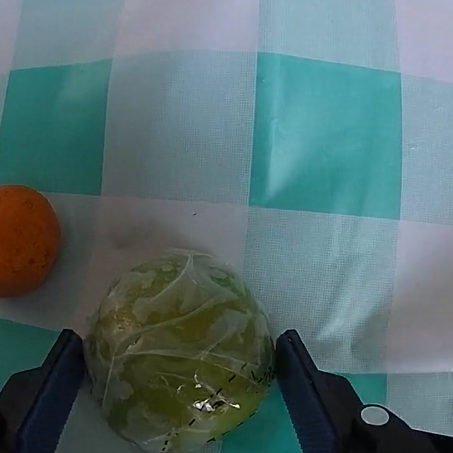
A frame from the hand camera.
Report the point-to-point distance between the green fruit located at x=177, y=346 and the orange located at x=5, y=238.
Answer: 6.7 cm
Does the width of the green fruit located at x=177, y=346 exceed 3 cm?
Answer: Yes
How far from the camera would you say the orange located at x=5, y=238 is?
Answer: 11.8 cm
